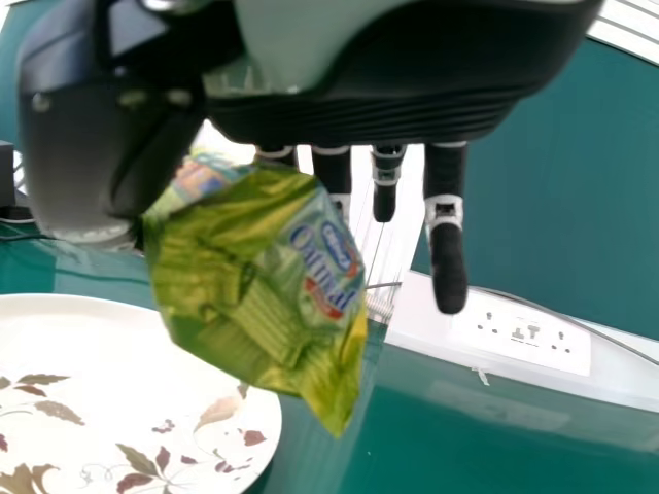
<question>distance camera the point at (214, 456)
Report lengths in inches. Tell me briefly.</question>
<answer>In camera coordinates, the point at (214, 456) has a depth of 8.4 in.</answer>
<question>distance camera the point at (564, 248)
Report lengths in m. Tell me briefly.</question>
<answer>The distance from the camera to the point at (564, 248) is 0.564 m.</answer>
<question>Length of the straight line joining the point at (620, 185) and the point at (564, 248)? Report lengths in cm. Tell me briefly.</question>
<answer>The distance separating the point at (620, 185) and the point at (564, 248) is roughly 14.5 cm.</answer>
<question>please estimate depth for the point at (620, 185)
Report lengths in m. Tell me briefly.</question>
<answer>The point at (620, 185) sits 0.544 m from the camera.</answer>
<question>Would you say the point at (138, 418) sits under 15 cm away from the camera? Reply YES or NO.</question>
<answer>NO</answer>
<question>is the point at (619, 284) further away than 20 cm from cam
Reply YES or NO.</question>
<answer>YES</answer>
